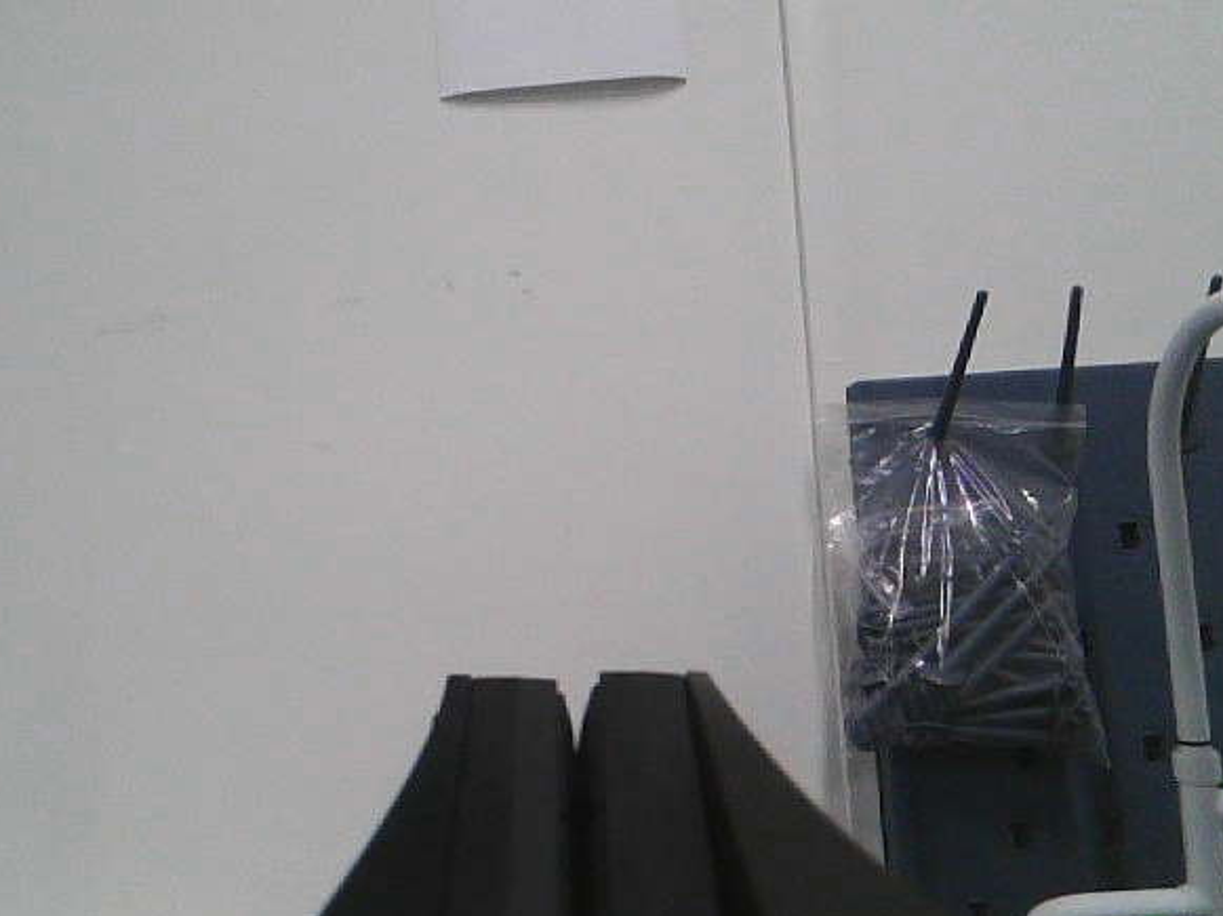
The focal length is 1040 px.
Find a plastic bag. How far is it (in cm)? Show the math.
Location: (948, 546)
Edges: (951, 425), (972, 744)
Size in the image = √((972 − 951)² + (744 − 425)²) = 320 px
Real size ≈ 23.4 cm
Distance = focal length × real size / size in the image = 1040 × 23.4 / 320 = 76.0 cm
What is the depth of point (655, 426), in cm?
84.7
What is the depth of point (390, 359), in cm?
85.7
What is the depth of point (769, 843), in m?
0.08
